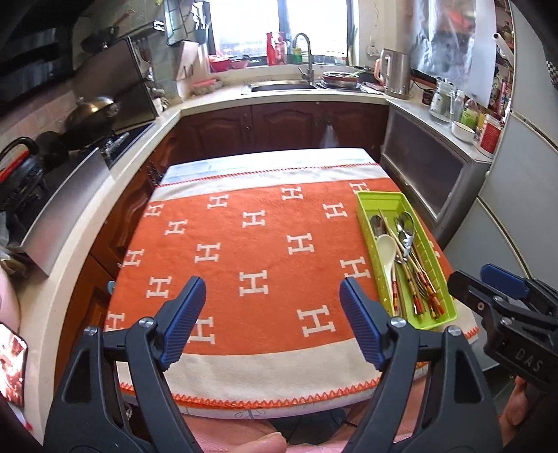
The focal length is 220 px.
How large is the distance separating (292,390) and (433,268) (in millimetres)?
299

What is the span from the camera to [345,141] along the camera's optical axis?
1105 mm

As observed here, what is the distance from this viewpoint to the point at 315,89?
104.6 cm

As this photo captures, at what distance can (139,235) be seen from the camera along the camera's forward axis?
0.43 meters

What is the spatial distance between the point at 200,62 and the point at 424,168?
4.697ft

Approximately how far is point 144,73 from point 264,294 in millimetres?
1248

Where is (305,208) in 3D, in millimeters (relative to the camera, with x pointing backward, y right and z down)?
(-467, 70, -24)

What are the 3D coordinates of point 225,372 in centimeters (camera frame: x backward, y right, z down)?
(-23.6, -6.6, 21.1)

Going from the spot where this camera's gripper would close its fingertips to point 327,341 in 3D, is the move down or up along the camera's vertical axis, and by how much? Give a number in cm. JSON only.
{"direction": "down", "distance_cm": 13.9}

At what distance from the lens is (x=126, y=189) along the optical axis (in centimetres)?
51.3

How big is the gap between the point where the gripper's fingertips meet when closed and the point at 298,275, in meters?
0.23

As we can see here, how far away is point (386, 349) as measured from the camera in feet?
0.21

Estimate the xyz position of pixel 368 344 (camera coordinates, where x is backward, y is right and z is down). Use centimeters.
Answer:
(-7.5, 4.1, 5.4)

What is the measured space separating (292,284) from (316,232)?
0.405 feet

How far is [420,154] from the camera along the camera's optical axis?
777 millimetres

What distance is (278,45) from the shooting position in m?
1.16

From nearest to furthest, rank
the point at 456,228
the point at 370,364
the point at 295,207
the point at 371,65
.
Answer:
the point at 370,364, the point at 295,207, the point at 456,228, the point at 371,65

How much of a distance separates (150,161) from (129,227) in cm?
26.2

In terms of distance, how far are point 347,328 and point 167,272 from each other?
0.33 m

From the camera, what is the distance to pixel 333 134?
104.7 centimetres

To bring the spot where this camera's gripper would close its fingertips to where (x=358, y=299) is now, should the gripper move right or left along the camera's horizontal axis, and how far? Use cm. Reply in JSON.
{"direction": "right", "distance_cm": 4.2}

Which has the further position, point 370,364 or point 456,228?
point 456,228

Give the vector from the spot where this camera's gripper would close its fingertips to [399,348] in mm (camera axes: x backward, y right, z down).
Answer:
(72, 47, 13)

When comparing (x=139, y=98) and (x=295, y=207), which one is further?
(x=139, y=98)

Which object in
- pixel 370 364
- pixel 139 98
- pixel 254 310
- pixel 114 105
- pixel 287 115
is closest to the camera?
pixel 370 364

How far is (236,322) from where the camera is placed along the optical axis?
11.58 inches
